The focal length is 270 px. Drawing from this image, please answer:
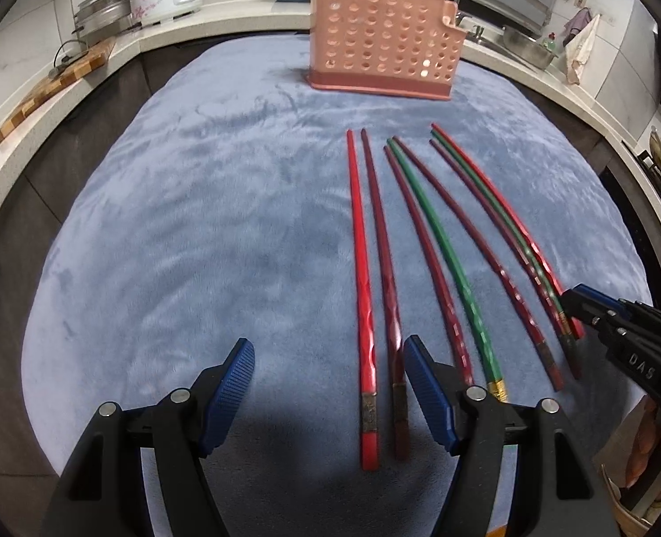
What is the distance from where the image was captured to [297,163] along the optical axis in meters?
0.190

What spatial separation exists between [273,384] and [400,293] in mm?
84

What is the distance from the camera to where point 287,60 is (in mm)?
320

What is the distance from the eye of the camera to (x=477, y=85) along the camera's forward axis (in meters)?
0.345

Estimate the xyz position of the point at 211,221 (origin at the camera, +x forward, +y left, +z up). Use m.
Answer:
(0.158, 0.074, 0.029)

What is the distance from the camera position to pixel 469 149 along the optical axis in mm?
228

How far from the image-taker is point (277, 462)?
10.2 centimetres

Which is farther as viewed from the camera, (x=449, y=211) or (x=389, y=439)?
(x=449, y=211)

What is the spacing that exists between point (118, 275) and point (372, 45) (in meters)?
0.313

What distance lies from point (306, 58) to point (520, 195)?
1.163 ft

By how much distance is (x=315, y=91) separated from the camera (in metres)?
0.258

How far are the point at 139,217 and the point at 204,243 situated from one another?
6.1cm

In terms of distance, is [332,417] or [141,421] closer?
[141,421]

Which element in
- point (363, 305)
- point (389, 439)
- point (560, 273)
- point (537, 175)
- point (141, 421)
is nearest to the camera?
point (141, 421)

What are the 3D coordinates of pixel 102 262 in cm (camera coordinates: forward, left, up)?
(13.5, 15.1, 0.4)

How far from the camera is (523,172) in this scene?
0.226 metres

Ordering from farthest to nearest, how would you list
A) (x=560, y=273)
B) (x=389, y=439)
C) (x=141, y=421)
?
(x=560, y=273) > (x=389, y=439) > (x=141, y=421)

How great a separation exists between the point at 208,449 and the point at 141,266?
12.4cm

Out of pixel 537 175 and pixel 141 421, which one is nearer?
pixel 141 421

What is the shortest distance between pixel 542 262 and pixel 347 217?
0.523 ft

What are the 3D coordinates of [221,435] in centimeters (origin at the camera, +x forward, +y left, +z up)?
(7.3, 3.5, -5.5)

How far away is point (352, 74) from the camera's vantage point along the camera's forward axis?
0.812 ft

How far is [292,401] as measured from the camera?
0.118 metres
